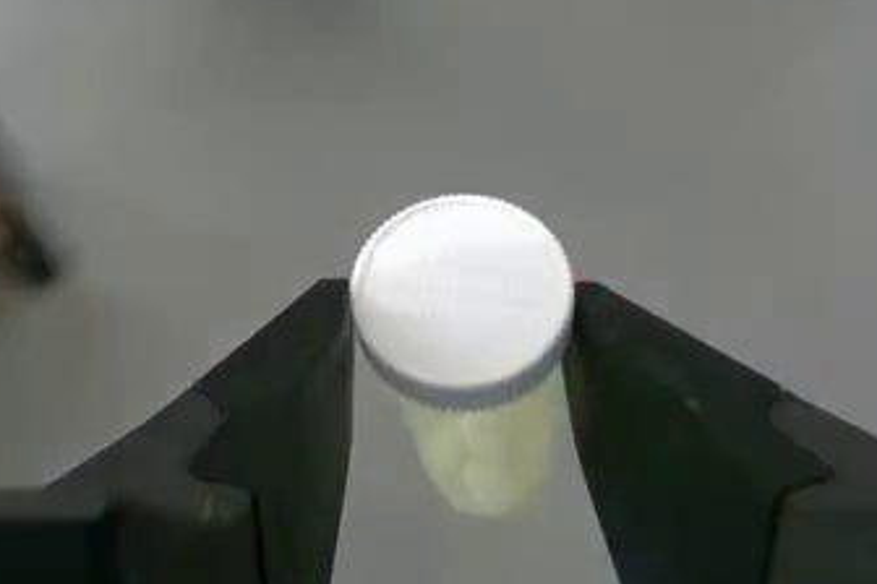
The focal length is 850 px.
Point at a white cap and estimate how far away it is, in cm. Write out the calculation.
Pixel: (460, 282)
Edges: (351, 302), (570, 302)
Size in the image = 570 - 351 = 219 px
Actual size ≈ 2.5 cm
Depth = focal length * actual size / size in the image = 850 * 2.5 / 219 = 9.7 cm
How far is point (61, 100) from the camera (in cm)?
32.6
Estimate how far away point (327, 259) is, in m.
0.277
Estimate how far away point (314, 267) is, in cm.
27.6
